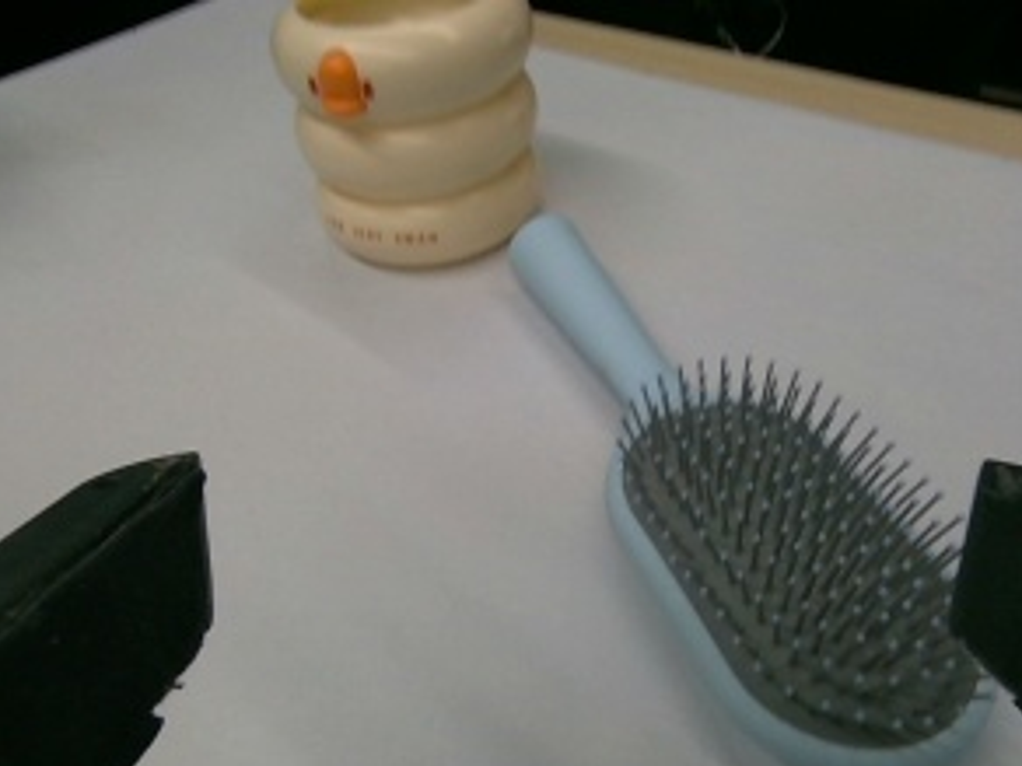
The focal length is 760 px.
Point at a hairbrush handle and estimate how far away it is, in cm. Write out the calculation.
Pixel: (561, 274)
Edge pixels: (557, 328), (614, 288)
Span in the image = √((614 - 557)² + (328 - 288)²) = 70 px
Physical span ≈ 2.5 cm
Distance from the camera = focal length × physical span / span in the image = 760 × 2.5 / 70 = 27.1 cm
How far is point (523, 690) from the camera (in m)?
0.197
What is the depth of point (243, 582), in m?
0.230
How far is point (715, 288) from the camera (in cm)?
30.4
